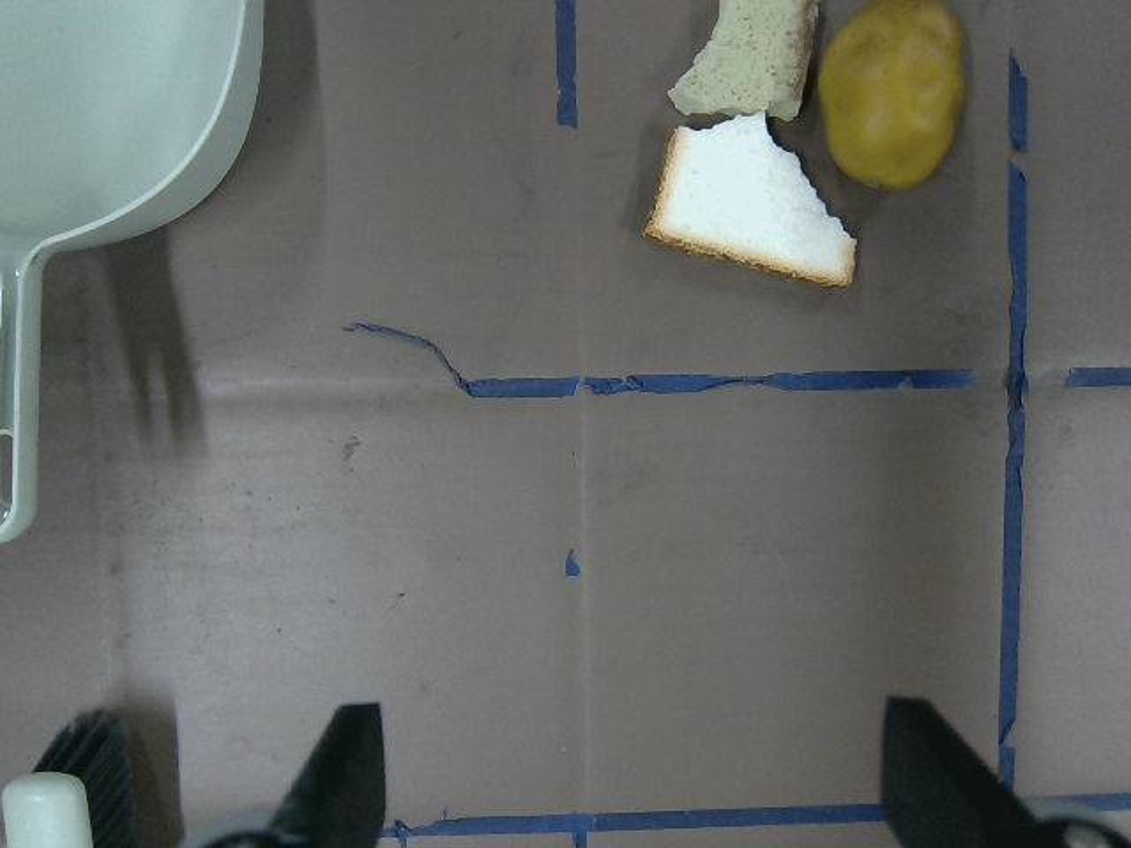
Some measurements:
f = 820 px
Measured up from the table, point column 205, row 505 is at 0.0 cm.
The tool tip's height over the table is 28.0 cm.
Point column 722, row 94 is 1.7 cm above the table.
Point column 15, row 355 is 7.1 cm above the table.
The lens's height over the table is 43.5 cm.
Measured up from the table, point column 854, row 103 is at 4.0 cm.
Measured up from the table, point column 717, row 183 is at 1.7 cm.
